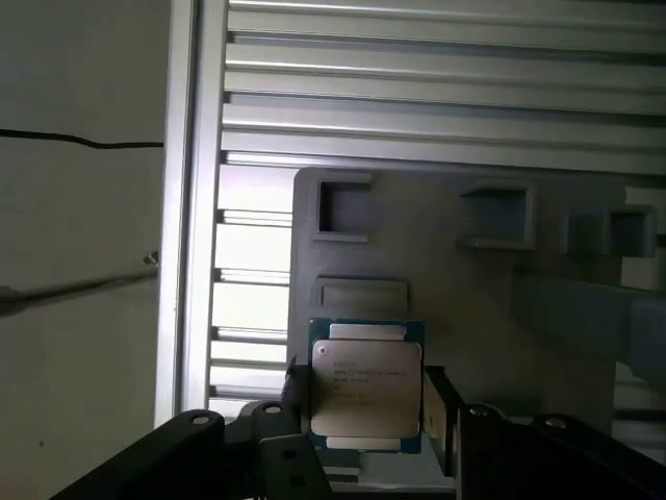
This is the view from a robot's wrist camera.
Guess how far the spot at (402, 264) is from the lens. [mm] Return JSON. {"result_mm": 269}
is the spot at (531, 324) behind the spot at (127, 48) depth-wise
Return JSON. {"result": false}
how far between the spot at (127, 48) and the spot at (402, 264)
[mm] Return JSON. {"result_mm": 1178}
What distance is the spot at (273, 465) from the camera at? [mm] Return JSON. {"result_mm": 87}
